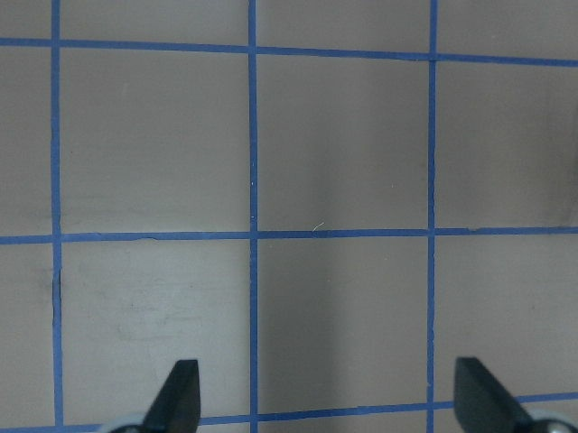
Of the two, the spot at pixel (15, 48) and the spot at pixel (522, 125), the farther is the spot at pixel (522, 125).
Of the two, the spot at pixel (468, 414) and the spot at pixel (490, 27), the farther is the spot at pixel (490, 27).
The camera is separated from the spot at pixel (181, 180) by 530 millimetres.
The 3D distance between the spot at pixel (522, 125) and the spot at pixel (454, 287) comes to 245 millimetres.
Judging by eye, the spot at pixel (34, 87) is 508 millimetres from the camera.
